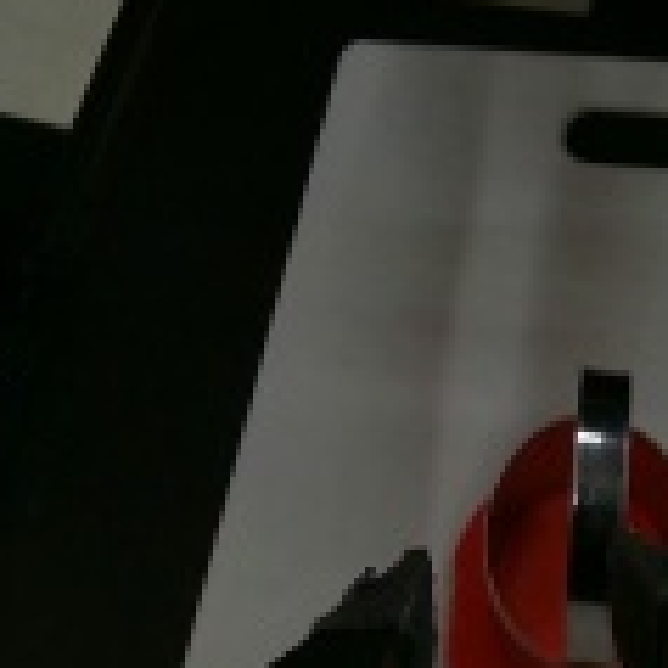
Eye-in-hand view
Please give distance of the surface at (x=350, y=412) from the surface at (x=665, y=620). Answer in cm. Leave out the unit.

20.8

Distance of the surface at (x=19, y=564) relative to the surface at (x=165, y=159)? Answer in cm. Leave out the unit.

14.2

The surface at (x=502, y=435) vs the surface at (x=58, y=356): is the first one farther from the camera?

no

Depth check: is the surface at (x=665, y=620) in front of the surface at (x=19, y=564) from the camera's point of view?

yes

